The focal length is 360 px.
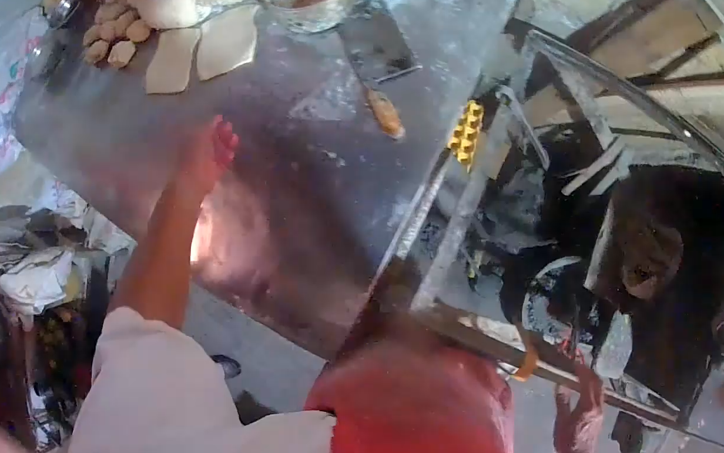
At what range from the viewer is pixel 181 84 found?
0.63 metres

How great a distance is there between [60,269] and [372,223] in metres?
1.21

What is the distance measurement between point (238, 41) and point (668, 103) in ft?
2.85

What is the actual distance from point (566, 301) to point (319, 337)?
916mm

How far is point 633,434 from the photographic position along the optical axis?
0.97 metres

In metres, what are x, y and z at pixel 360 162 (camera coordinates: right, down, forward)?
(-0.002, -0.102, 0.571)

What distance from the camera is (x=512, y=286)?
1140mm

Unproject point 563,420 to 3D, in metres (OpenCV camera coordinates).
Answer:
(0.289, 0.275, 0.404)

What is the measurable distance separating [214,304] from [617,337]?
53.26 inches

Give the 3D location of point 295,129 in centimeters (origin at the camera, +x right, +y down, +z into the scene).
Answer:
(-11.3, -16.3, 58.8)

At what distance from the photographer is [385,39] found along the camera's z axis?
1.875 ft

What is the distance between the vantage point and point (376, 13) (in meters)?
0.58

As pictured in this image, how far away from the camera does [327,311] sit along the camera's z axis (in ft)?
1.86

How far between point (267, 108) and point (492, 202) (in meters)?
0.82

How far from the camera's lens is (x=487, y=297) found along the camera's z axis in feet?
3.81

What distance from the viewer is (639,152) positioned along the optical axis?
0.69 meters

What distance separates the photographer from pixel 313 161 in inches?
22.81
